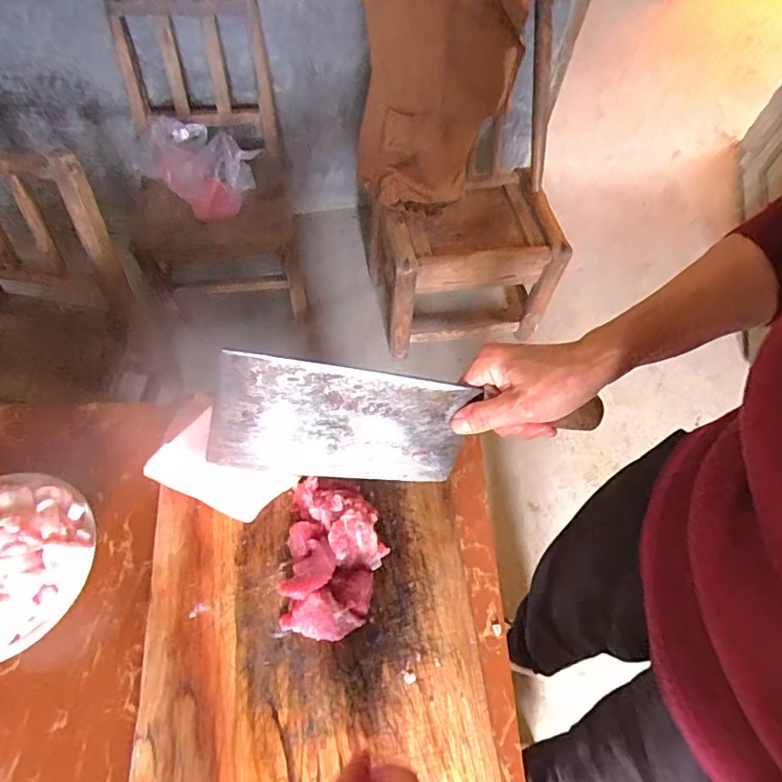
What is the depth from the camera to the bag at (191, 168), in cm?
108.4
